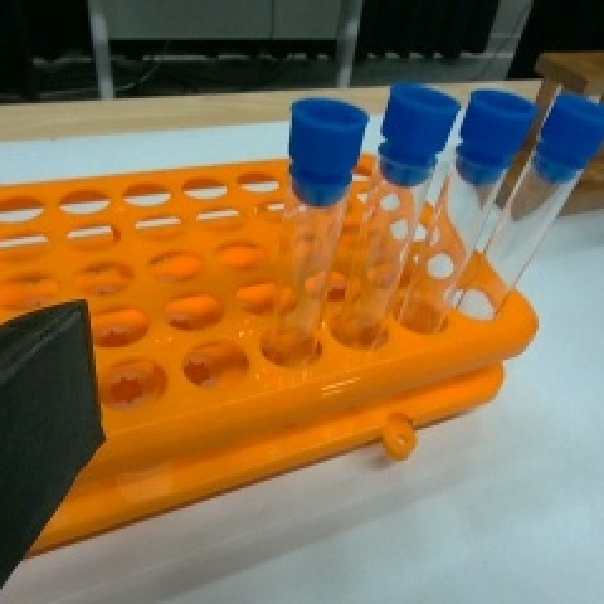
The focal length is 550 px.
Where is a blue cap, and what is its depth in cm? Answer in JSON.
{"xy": [328, 122], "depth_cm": 11.7}
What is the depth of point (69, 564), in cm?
15.3
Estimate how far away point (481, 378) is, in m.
0.193
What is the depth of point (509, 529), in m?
0.178
